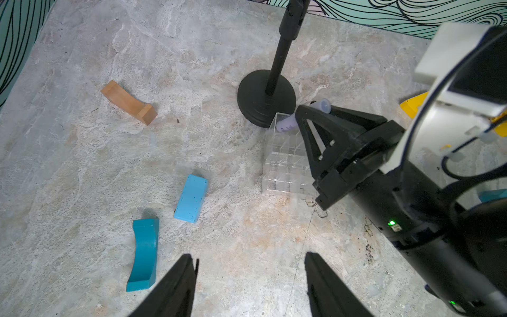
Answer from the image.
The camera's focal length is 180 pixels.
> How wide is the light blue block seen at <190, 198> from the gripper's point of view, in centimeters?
roughly 3.1 centimeters
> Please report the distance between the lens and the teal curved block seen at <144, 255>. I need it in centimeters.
It's roughly 23.1 centimeters from the lens.
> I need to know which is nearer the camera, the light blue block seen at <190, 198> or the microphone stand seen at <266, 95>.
The light blue block is the nearer one.
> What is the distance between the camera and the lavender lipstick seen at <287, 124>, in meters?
Roughly 0.237 meters from the viewpoint.
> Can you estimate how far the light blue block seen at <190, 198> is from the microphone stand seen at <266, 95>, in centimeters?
About 20.7 centimeters, straight-line.
